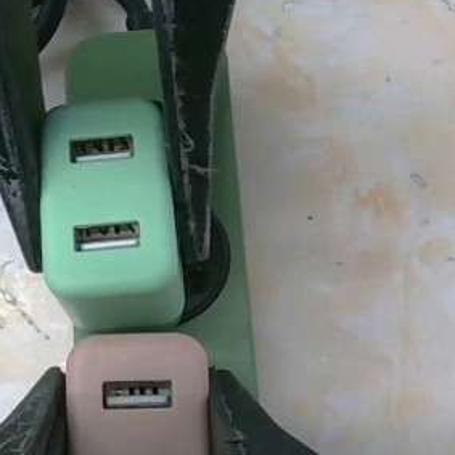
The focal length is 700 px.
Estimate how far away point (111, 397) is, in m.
0.12
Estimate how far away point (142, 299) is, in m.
0.13
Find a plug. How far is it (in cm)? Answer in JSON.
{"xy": [111, 251], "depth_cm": 13.1}
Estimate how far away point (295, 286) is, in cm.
21.3
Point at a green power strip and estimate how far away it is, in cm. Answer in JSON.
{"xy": [111, 69], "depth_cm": 19.2}
